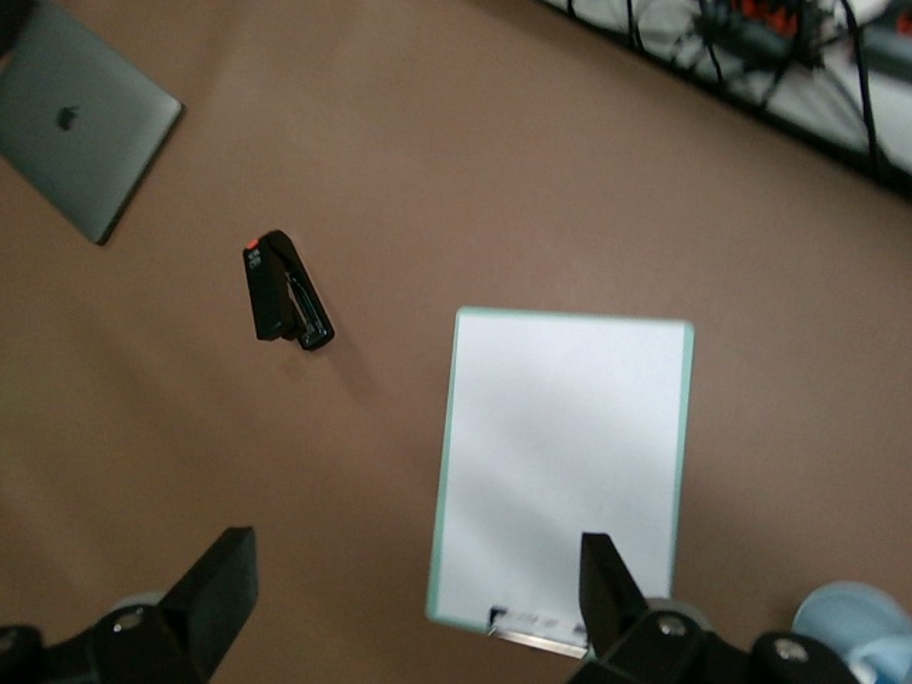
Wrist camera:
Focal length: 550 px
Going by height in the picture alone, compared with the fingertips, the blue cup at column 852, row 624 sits lower.
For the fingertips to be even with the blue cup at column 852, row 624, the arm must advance 0.199 m.
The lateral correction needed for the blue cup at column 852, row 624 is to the right.
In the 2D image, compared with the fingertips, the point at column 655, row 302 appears higher.
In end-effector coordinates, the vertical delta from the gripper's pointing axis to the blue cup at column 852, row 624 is 0.161 m down.
